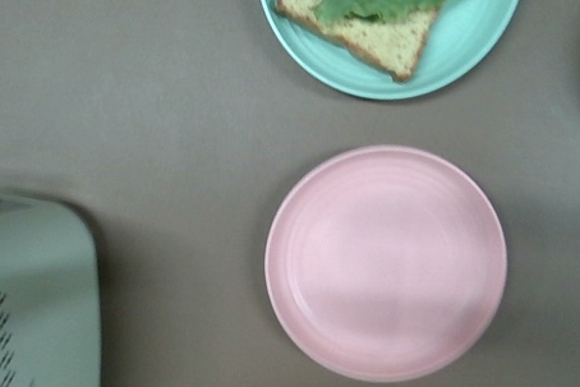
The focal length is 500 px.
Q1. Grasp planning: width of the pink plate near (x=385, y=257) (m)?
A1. ~0.201 meters

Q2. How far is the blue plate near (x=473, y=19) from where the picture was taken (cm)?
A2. ~37.6 centimeters

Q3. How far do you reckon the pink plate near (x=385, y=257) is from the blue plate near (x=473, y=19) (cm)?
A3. ~19.8 centimeters

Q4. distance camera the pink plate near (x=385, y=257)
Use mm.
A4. ~429 millimeters

